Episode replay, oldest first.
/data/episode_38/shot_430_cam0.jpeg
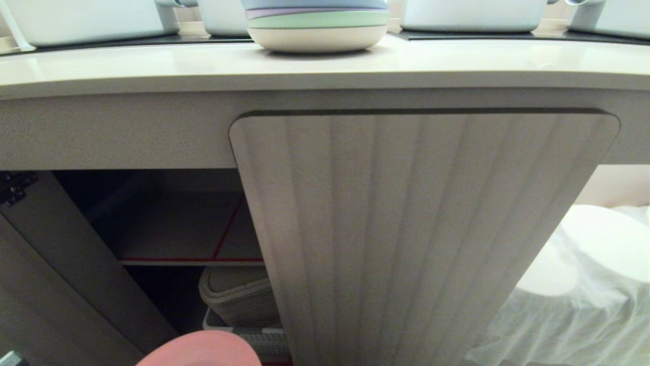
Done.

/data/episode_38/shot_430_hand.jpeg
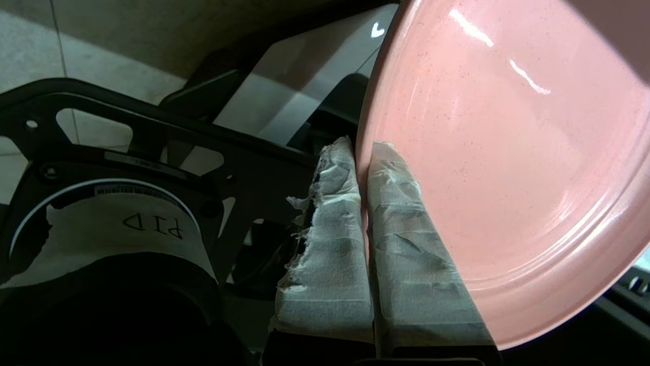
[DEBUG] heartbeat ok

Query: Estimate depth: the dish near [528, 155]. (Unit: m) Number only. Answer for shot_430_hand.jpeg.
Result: 0.190
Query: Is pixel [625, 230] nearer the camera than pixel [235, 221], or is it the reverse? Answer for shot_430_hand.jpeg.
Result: pixel [625, 230]
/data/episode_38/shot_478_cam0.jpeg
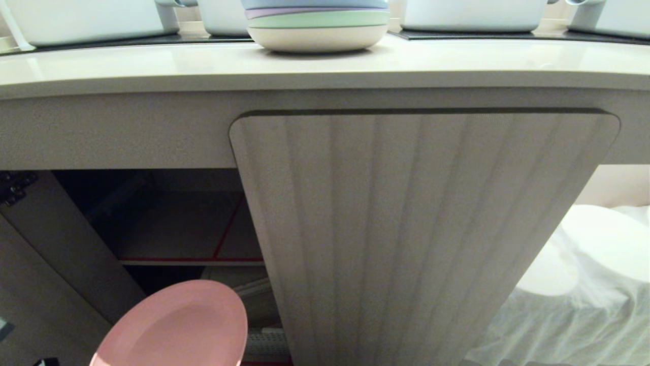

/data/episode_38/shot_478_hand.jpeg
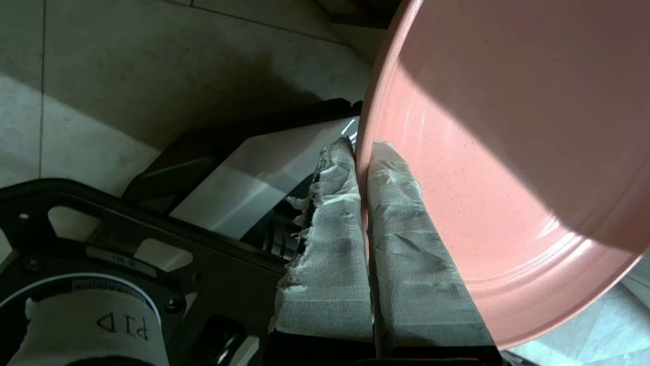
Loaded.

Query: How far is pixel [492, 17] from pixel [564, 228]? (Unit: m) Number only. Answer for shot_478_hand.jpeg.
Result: 0.116
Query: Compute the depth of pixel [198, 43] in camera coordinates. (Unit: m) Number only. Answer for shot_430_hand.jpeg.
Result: 0.617
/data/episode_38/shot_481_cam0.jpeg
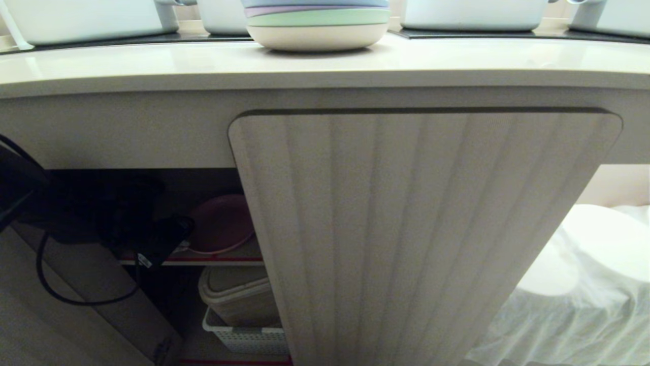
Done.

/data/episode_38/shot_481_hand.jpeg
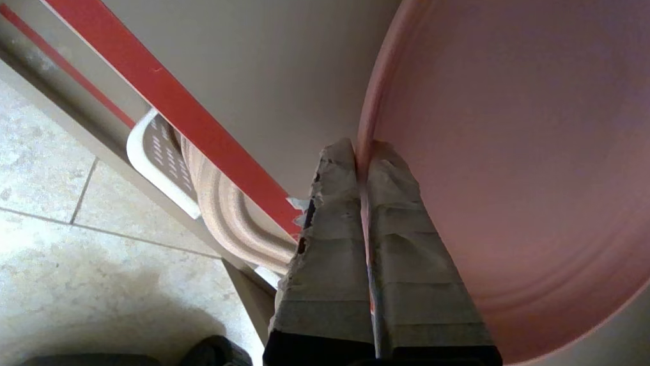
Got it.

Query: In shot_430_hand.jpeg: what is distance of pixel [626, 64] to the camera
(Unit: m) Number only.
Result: 0.187
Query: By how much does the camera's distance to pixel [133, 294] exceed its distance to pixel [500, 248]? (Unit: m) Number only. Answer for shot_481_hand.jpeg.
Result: 0.416
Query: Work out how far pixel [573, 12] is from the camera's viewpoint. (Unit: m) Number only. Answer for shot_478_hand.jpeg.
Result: 0.166
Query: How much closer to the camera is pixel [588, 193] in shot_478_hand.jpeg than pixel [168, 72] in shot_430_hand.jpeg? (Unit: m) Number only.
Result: 0.412
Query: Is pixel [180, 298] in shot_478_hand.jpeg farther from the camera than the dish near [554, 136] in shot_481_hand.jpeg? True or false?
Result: True.
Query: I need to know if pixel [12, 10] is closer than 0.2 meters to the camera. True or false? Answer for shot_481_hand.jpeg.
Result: False.
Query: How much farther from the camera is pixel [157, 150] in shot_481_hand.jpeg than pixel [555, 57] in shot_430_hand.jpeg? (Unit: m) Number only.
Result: 0.147
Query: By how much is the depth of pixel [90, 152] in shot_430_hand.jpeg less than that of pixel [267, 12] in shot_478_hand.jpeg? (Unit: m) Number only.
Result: 0.455
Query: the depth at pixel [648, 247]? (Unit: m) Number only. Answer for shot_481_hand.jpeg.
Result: 0.201
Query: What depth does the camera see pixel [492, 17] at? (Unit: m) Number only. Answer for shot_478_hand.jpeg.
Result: 0.152
